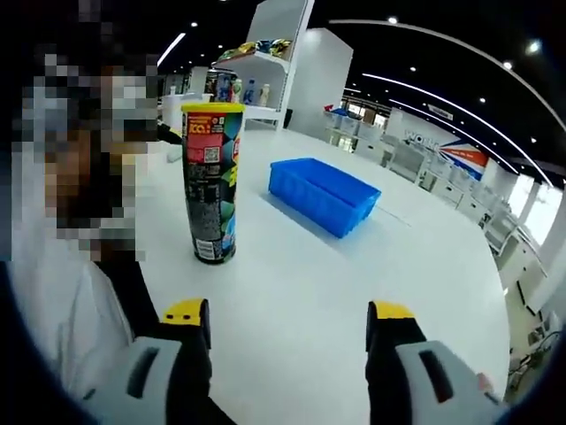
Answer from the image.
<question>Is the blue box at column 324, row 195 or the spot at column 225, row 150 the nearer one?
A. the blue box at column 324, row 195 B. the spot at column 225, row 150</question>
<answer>B.</answer>
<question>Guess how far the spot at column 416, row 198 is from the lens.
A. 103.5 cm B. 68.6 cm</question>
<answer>B.</answer>
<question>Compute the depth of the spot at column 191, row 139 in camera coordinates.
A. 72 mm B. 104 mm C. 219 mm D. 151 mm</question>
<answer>D.</answer>
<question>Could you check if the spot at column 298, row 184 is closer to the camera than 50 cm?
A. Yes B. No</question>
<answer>A.</answer>
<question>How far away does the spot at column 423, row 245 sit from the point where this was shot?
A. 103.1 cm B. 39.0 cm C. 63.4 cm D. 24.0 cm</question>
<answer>B.</answer>
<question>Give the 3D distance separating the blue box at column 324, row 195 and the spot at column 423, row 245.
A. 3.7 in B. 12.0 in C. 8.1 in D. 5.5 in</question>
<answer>B.</answer>
